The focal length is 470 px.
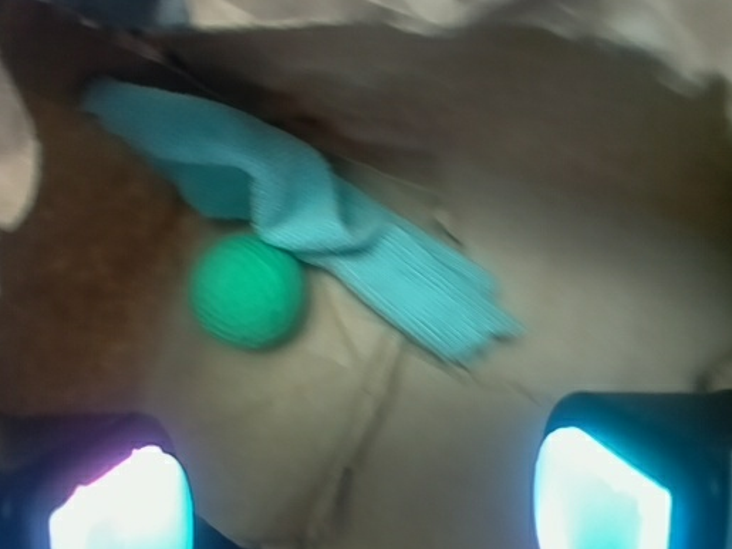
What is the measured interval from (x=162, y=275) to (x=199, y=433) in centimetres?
6.4

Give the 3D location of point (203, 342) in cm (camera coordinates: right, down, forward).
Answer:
(-6.5, 2.7, 18.5)

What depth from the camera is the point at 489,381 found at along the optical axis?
0.169 meters

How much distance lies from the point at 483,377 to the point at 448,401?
0.051 ft

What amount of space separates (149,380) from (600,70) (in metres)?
0.188

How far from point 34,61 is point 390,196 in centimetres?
11.9

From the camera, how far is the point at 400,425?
0.562 feet

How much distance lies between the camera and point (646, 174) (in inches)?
5.99

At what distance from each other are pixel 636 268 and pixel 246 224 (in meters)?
0.144

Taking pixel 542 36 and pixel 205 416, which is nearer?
pixel 542 36

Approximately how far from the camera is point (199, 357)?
0.604 feet

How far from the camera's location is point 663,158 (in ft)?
0.475

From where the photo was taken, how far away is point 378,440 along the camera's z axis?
17.1 centimetres

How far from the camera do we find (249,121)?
0.458ft

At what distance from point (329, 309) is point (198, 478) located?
0.083 meters

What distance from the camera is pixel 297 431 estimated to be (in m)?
0.175

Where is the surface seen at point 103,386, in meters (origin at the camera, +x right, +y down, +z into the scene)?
(-0.101, 0.043, 0.171)

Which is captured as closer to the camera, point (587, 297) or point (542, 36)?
point (542, 36)

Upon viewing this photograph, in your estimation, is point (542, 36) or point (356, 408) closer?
point (542, 36)

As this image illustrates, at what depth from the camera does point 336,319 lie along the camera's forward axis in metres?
0.180

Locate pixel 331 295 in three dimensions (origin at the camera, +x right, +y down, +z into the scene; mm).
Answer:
(-13, 8, 180)
